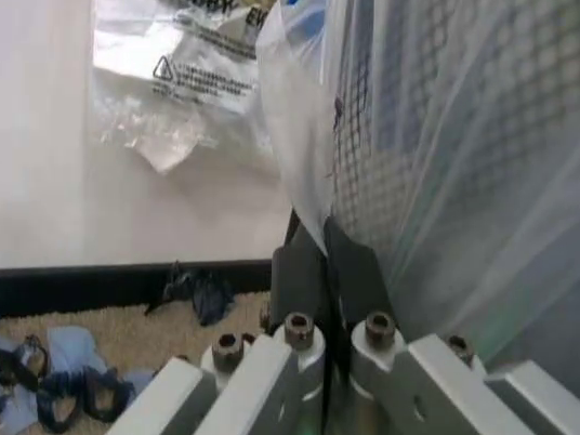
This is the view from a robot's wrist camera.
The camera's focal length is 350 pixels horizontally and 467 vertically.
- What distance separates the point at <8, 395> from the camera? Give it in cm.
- 33.6 centimetres
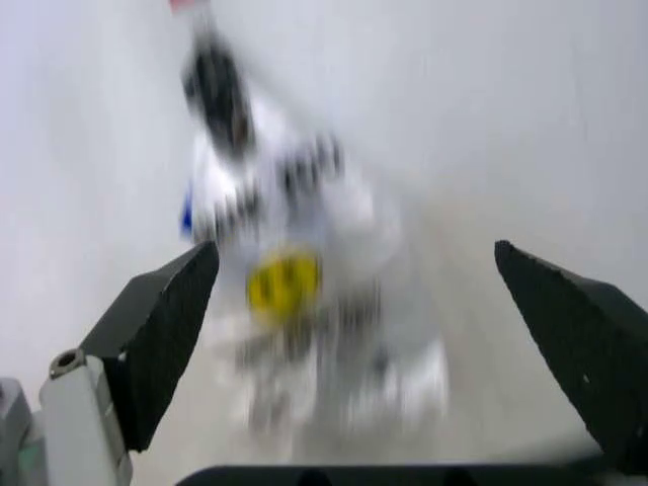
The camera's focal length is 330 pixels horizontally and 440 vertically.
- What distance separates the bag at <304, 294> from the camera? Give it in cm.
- 41.2 centimetres
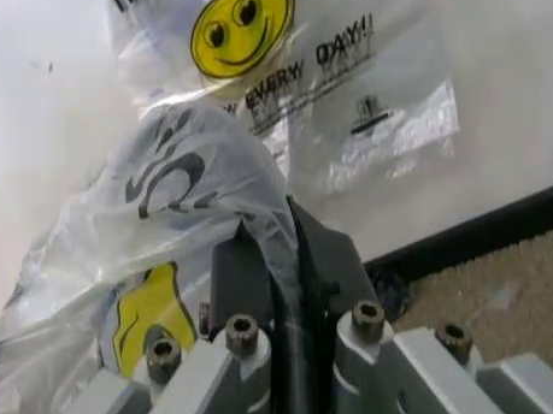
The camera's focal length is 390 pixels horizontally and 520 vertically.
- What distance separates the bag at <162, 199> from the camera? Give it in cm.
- 14.3 centimetres
